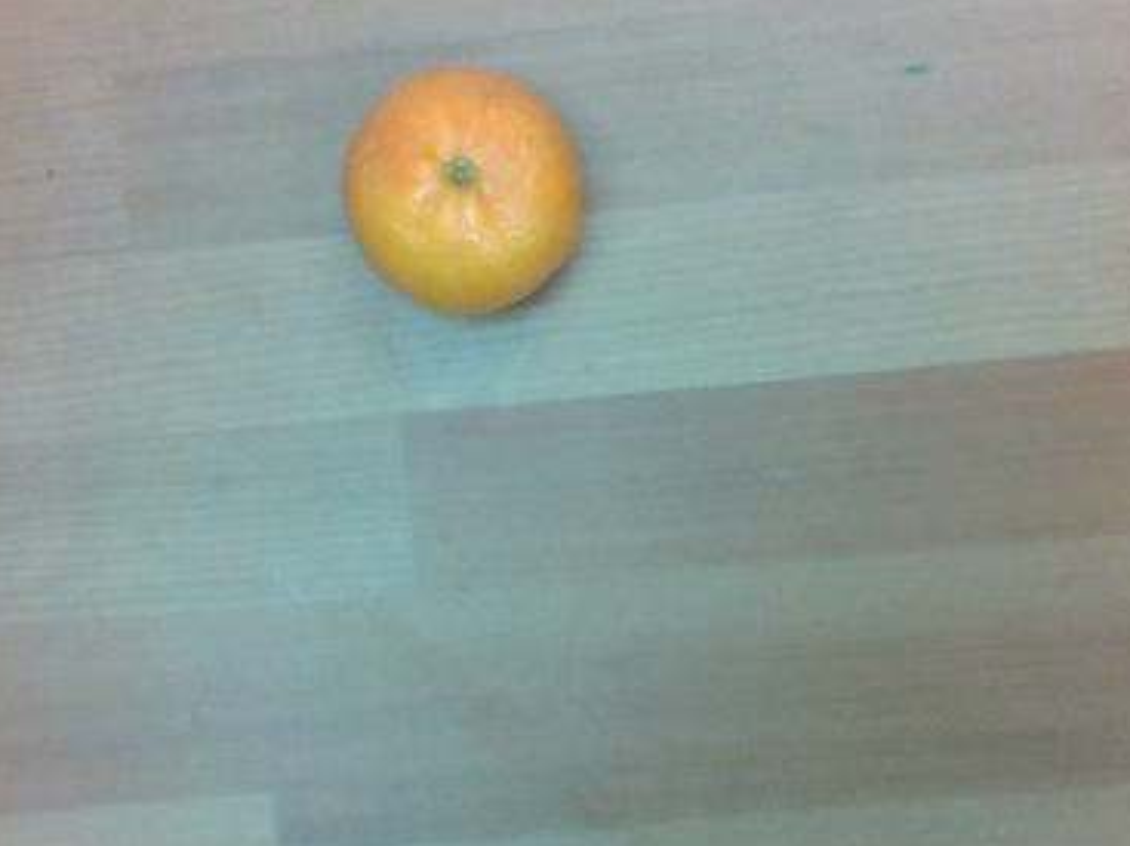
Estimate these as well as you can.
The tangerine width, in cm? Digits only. 5.1
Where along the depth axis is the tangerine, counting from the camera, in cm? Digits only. 39.1
